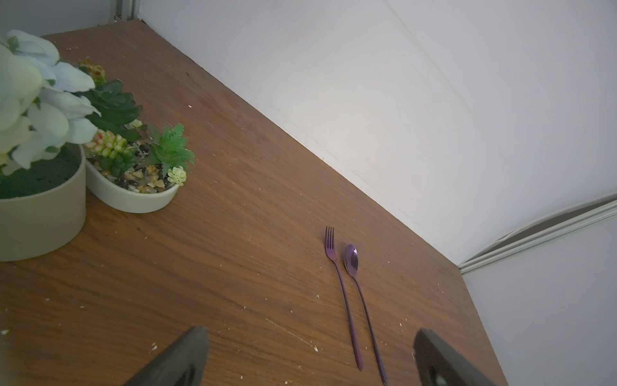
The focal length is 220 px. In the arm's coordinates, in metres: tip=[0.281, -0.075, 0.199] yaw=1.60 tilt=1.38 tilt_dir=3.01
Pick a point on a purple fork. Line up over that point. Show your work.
Purple fork: at (328, 243)
Going straight down, the gripper lands: below the picture
Offset right in the picture: about 0.184 m
Offset up in the picture: about 0.249 m
Picture right, in the arm's axes = (cos(yaw), sin(yaw)) = (cos(1.60), sin(1.60)) = (-0.029, 1.000)
Picture up, in the arm's axes = (-sin(yaw), cos(yaw)) = (-1.000, -0.029)
Move = offset right * picture right + offset up * picture up = 0.184 * (-0.029, 1.000) + 0.249 * (-1.000, -0.029) = (-0.254, 0.177) m
New position = tip + move = (0.281, -0.075) + (-0.254, 0.177) = (0.027, 0.102) m
Distance to move = sqrt((-0.254)^2 + 0.177^2) = 0.310 m
Lined up before moving (within 0.02 m)? 0.310 >= 0.02, so no
